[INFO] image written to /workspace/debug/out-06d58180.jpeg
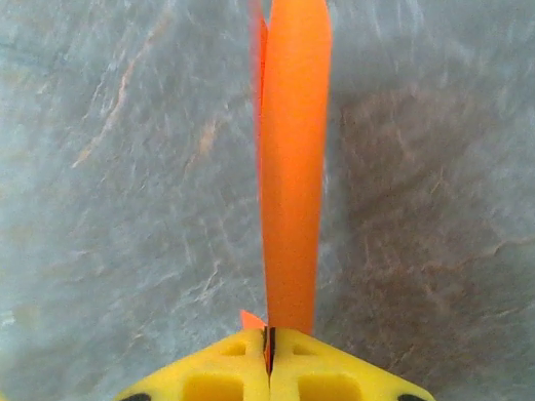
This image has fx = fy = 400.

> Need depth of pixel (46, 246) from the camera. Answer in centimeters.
39.9 cm.
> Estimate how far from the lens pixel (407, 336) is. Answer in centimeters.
15.3 cm.
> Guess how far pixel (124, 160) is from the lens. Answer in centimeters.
30.1 cm.
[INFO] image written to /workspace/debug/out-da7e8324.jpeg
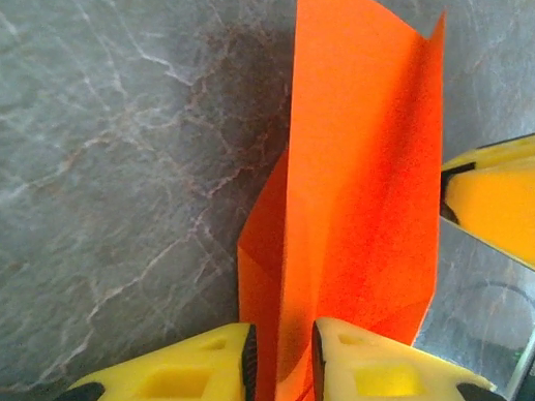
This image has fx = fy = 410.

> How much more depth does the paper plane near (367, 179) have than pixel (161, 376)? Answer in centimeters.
5.1 cm.
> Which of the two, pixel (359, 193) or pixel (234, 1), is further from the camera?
Pixel (359, 193).
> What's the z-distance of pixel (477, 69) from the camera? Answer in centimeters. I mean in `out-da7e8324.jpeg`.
21.0 cm.
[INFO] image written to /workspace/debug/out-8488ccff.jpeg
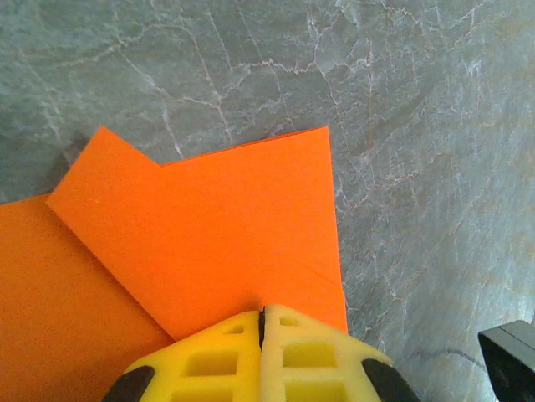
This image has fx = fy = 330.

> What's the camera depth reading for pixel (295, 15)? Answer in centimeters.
9.4 cm.
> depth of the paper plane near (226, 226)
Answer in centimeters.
8.0 cm.
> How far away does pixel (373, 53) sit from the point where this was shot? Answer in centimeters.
12.5 cm.
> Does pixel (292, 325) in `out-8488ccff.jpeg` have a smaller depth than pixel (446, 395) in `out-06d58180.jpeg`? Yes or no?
Yes.
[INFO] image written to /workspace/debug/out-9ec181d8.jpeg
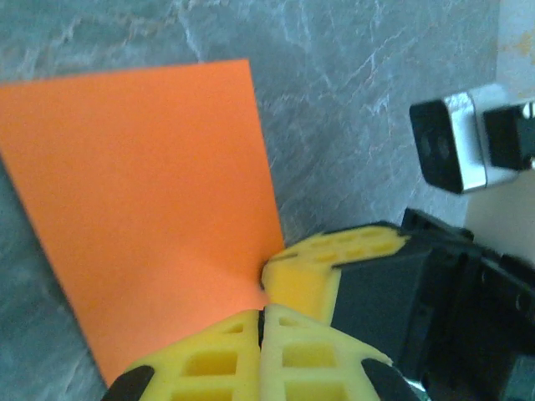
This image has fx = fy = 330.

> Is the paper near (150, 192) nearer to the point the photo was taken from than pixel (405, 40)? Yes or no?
Yes.
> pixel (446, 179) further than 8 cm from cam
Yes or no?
Yes.
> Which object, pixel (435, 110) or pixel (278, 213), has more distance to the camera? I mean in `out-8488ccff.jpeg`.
Pixel (435, 110).
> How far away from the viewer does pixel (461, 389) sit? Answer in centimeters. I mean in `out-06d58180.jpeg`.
14.0 cm.
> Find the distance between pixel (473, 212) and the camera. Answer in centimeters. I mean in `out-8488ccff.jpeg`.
23.2 cm.
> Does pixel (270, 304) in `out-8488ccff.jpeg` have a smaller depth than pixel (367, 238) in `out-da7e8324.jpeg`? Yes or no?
Yes.
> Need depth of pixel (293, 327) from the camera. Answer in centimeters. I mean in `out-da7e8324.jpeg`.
10.3 cm.
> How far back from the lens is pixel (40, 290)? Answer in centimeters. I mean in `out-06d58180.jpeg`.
40.6 cm.
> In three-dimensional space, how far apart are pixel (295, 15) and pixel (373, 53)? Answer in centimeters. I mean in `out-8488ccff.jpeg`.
4.5 cm.
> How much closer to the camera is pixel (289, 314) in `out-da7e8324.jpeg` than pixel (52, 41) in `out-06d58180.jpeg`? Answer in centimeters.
30.4 cm.
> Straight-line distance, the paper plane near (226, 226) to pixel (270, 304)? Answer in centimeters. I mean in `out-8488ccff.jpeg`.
2.8 cm.
